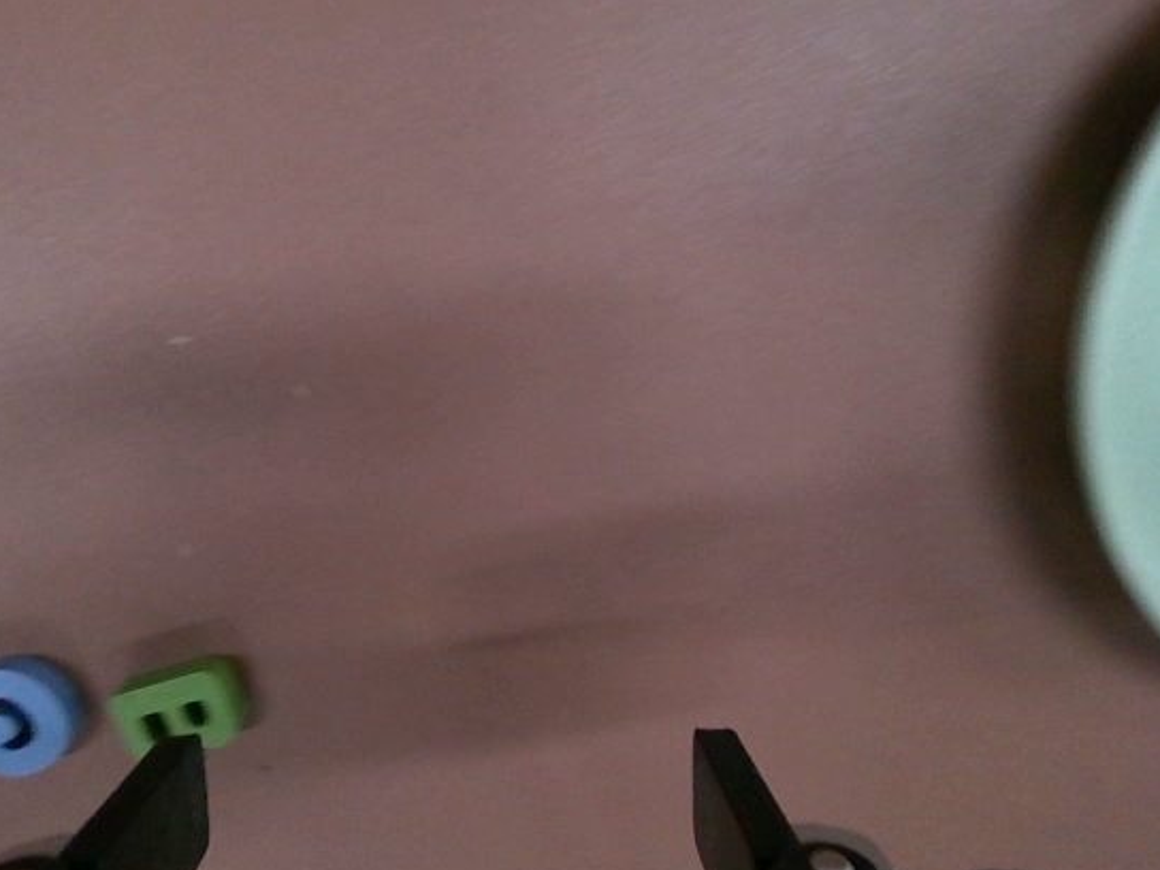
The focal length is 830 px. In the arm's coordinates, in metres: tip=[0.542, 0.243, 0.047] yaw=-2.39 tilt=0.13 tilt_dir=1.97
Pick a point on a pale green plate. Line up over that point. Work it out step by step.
Pale green plate: pixel (1131, 312)
Spot straight below the gripper: (468, 630)
Offset right in the image: about 0.144 m
Offset up in the image: about 0.082 m
Image right, in the arm's axes = (cos(yaw), sin(yaw)) = (cos(-2.39), sin(-2.39)) = (-0.731, -0.683)
Image up, in the arm's axes = (-sin(yaw), cos(yaw)) = (0.683, -0.731)
Move = offset right * image right + offset up * image up = 0.144 * (-0.731, -0.683) + 0.082 * (0.683, -0.731) = (-0.049, -0.158) m
Target = tip + move = (0.542, 0.243) + (-0.049, -0.158) = (0.493, 0.085) m
Length of the move = sqrt((-0.049)^2 + (-0.158)^2) = 0.165 m
Lined up already (within 0.02 m)? 0.165 >= 0.02, so no
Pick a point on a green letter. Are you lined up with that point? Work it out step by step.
Green letter: pixel (197, 696)
Spot straight below the gripper: (468, 630)
Offset right in the image: about -0.069 m
Offset up in the image: about -0.014 m
Image right, in the arm's axes = (cos(yaw), sin(yaw)) = (cos(-2.39), sin(-2.39)) = (-0.731, -0.683)
Image up, in the arm's axes = (-sin(yaw), cos(yaw)) = (0.683, -0.731)
Move = offset right * image right + offset up * image up = -0.069 * (-0.731, -0.683) + (-0.014) * (0.683, -0.731) = (0.041, 0.057) m
Target = tip + move = (0.542, 0.243) + (0.041, 0.057) = (0.583, 0.300) m
Length of the move = sqrt(0.041^2 + 0.057^2) = 0.070 m
Lined up (within 0.02 m)? 0.070 >= 0.02, so no
